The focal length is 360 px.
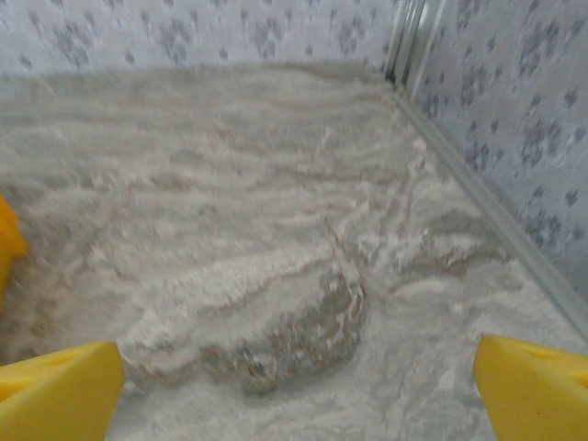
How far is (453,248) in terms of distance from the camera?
0.935 ft

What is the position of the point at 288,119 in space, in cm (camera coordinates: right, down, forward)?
(-0.8, -11.2, 39.7)

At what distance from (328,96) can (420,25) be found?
16.9 cm

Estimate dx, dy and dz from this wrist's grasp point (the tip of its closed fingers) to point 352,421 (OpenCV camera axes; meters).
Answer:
(0.030, 0.075, 0.103)

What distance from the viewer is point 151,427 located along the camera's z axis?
0.618ft

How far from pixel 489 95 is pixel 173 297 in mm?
385

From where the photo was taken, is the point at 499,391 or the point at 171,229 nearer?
the point at 499,391

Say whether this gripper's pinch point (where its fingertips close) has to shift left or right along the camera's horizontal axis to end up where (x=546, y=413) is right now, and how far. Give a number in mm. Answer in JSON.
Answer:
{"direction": "right", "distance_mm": 48}

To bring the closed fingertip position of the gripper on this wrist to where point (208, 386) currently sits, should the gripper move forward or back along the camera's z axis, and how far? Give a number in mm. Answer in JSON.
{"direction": "forward", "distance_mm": 111}

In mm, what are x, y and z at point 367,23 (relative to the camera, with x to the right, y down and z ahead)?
(97, -268, 482)

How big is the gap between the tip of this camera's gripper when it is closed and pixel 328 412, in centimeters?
12.8

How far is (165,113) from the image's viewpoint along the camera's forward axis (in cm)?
39.1

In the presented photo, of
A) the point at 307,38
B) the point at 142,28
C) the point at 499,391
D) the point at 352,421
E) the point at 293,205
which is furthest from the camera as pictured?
the point at 307,38

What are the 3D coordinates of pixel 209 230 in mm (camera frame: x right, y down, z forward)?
(-67, 7, 283)

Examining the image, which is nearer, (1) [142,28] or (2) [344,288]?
(2) [344,288]

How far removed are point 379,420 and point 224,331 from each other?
0.105 metres

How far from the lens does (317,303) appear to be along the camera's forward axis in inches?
9.64

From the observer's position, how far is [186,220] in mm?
289

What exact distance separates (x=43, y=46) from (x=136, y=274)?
343mm

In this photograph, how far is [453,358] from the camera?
0.734ft

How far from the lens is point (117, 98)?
40.5 cm

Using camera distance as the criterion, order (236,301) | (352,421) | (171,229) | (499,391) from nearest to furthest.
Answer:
(499,391), (352,421), (236,301), (171,229)

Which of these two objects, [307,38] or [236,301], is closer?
[236,301]

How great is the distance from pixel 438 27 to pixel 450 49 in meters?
0.040

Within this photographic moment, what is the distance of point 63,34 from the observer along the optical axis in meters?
0.410

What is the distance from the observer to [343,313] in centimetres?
24.1

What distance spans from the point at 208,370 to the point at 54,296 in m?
0.118
